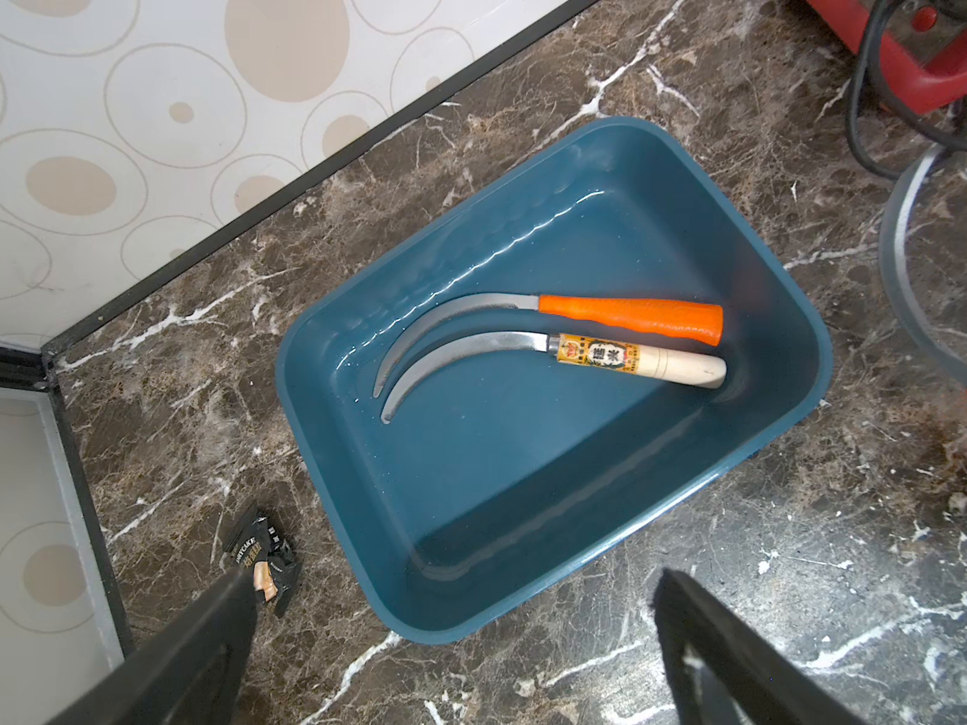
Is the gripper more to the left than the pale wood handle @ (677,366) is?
Yes
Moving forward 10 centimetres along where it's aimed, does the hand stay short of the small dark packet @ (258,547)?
Yes
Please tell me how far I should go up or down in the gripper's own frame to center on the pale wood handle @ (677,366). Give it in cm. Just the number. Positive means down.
5.8
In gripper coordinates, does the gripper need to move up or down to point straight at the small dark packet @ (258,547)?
down
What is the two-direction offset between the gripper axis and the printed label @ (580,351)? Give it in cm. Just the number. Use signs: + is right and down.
10.0, 5.4
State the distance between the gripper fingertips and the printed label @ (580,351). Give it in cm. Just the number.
26.1
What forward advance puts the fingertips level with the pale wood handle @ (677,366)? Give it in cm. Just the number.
21.8
